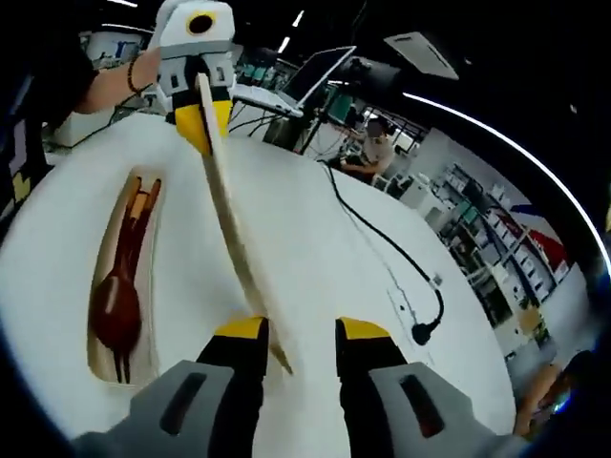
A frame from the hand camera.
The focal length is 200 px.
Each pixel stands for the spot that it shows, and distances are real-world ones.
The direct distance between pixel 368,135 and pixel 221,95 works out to 2195 mm.
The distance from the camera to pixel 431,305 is 319 mm.
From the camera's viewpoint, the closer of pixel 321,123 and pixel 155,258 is pixel 155,258.
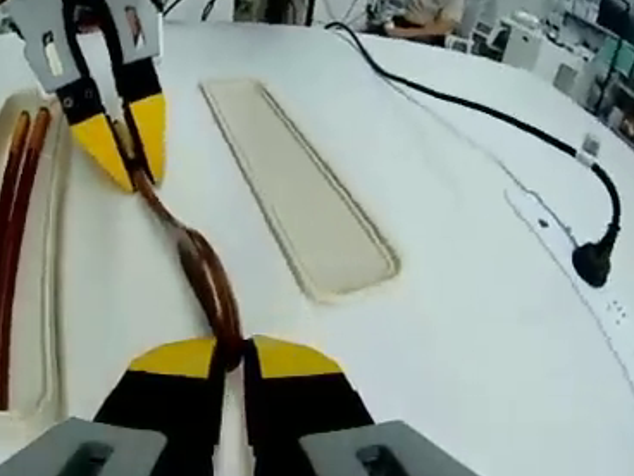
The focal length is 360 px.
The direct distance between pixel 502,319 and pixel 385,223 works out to 90 mm.
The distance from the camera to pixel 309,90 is 331 mm.
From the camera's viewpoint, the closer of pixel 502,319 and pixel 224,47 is pixel 502,319.
